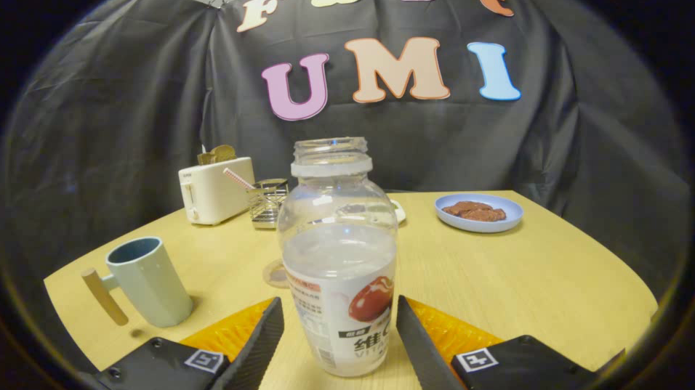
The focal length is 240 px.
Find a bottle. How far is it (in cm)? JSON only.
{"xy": [337, 219], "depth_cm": 10.9}
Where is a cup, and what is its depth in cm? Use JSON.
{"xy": [153, 268], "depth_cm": 18.1}
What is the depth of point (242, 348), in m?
0.080
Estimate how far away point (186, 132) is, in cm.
93.1
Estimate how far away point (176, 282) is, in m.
0.215
